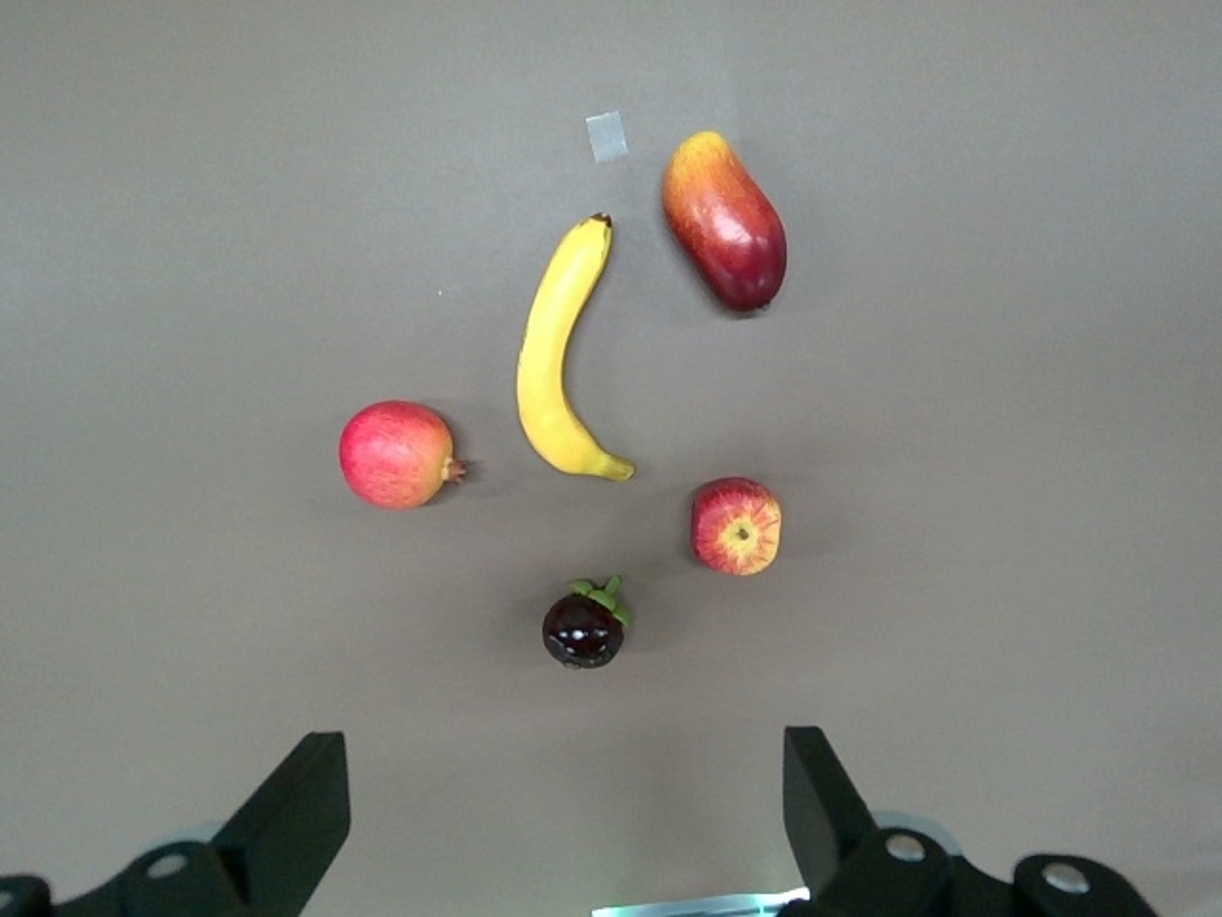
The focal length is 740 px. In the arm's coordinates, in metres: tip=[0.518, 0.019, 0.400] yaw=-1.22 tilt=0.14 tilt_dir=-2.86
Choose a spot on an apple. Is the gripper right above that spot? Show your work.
Apple: at (736, 526)
Going straight down, the gripper lands at: (607, 426)
Error right in the image ≈ 0.088 m
Error up in the image ≈ -0.060 m
Image right, in the arm's axes = (cos(yaw), sin(yaw)) = (cos(-1.22), sin(-1.22)) = (0.344, -0.939)
Image up, in the arm's axes = (-sin(yaw), cos(yaw)) = (0.939, 0.344)
Move = error right × image right + error up × image up = 0.088 × (0.344, -0.939) + (-0.060) × (0.939, 0.344) = (-0.026, -0.103) m
Target = tip + move = (0.518, 0.019) + (-0.026, -0.103) = (0.492, -0.084) m
Distance to move = √((-0.026)² + (-0.103)²) = 0.106 m
Lined up (within 0.02 m)? 0.106 ≥ 0.02, so no
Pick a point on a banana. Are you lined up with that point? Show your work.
Banana: at (558, 352)
Going straight down, the gripper lands at: (607, 426)
Error right in the image ≈ -0.033 m
Error up in the image ≈ 0.059 m
Image right, in the arm's axes = (cos(yaw), sin(yaw)) = (cos(-1.22), sin(-1.22)) = (0.344, -0.939)
Image up, in the arm's axes = (-sin(yaw), cos(yaw)) = (0.939, 0.344)
Move = error right × image right + error up × image up = -0.033 × (0.344, -0.939) + 0.059 × (0.939, 0.344) = (0.044, 0.051) m
Target = tip + move = (0.518, 0.019) + (0.044, 0.051) = (0.562, 0.070) m
Distance to move = √(0.044² + 0.051²) = 0.067 m
Lined up (within 0.02 m)? 0.067 ≥ 0.02, so no
